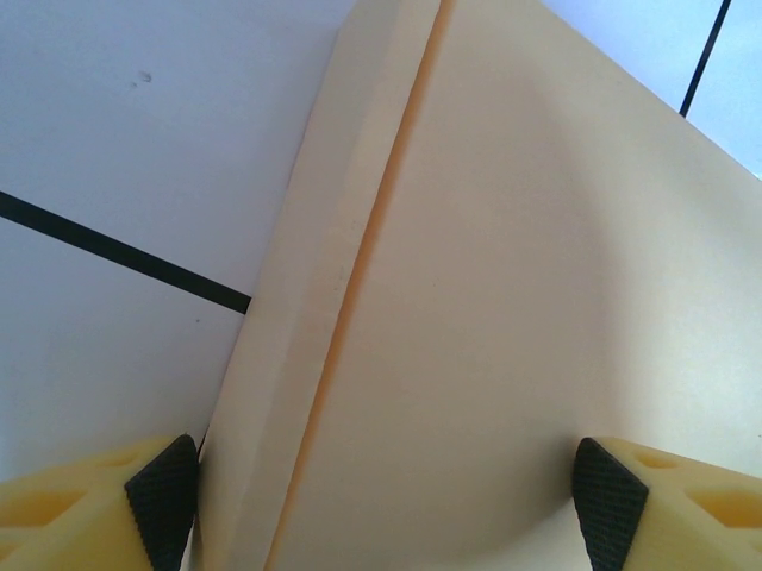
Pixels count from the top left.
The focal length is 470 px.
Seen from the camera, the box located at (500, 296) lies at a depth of 8.1 centimeters.
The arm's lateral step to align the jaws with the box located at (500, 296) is 1.9 centimeters right.
